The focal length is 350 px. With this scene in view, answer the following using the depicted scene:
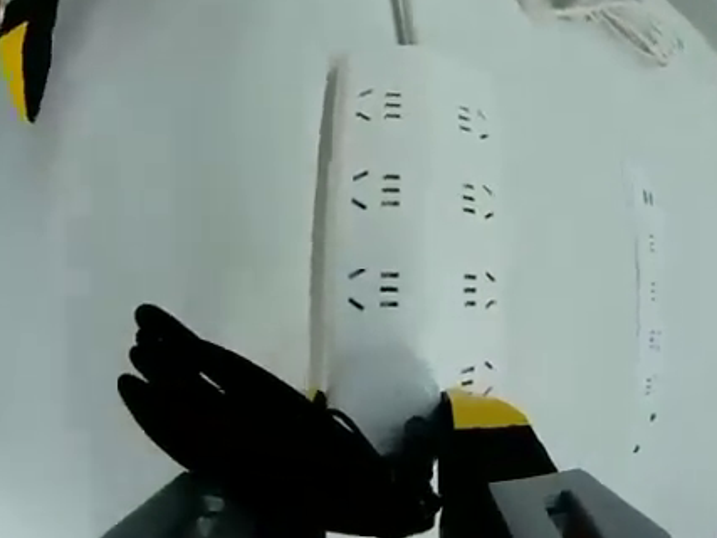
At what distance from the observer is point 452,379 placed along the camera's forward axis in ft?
0.520

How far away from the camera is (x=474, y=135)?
0.174 m

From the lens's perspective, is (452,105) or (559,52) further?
(559,52)

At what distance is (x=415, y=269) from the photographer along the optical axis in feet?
0.523

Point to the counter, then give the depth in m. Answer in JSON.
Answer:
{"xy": [151, 140], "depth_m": 0.170}

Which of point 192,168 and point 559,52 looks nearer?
point 192,168

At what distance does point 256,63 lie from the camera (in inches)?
7.21

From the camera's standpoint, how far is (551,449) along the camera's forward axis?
0.198 metres

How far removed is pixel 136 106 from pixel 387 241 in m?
0.171

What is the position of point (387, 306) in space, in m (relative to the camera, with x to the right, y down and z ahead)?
(0.013, 0.017, 0.157)

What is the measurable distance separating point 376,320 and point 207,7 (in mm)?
231

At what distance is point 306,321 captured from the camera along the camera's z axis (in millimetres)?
179

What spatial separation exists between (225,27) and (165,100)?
63mm

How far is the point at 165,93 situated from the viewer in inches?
6.79

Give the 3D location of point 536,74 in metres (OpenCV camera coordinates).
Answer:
(0.137, -0.150, 0.221)

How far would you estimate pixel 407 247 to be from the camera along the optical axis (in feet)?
0.525

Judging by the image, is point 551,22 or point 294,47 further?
point 551,22

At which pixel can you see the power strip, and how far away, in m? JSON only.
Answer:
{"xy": [412, 244], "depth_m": 0.160}

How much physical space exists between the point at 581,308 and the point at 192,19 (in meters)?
0.335
